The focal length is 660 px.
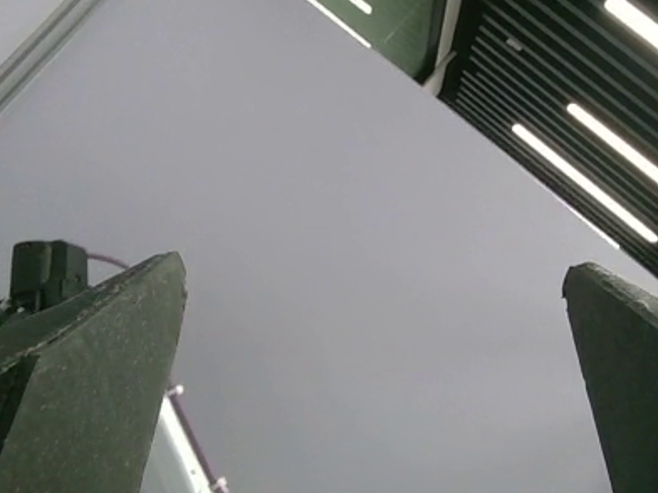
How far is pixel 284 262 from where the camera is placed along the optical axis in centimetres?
89.8

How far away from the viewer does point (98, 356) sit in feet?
0.349

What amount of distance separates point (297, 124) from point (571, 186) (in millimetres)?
3214

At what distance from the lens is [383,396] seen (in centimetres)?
87.3

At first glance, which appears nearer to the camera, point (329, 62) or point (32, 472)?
point (32, 472)

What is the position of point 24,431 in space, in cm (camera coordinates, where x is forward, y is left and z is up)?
(8.6, 3.7, -2.3)

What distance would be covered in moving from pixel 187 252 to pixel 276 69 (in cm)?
28.3

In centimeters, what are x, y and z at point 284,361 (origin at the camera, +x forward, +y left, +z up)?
(88.6, 5.7, -15.0)

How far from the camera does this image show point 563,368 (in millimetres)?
849

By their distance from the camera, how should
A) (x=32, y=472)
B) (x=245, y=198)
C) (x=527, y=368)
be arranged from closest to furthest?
1. (x=32, y=472)
2. (x=527, y=368)
3. (x=245, y=198)

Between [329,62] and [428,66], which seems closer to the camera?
[329,62]

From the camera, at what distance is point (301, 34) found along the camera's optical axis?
92.4 cm

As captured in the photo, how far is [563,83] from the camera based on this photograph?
2919 millimetres

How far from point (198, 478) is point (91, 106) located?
1.880ft

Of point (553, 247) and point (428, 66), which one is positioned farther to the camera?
point (428, 66)

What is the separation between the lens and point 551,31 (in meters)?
2.616

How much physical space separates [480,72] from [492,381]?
2.872 meters

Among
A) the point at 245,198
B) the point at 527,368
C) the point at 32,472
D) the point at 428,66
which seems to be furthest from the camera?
the point at 428,66

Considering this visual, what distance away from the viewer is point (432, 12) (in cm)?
290.5

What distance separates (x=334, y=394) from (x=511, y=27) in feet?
8.034

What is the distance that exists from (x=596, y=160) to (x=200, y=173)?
2.912m

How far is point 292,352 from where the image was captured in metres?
0.886

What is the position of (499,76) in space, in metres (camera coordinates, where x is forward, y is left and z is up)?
(3.329, -0.897, 0.898)
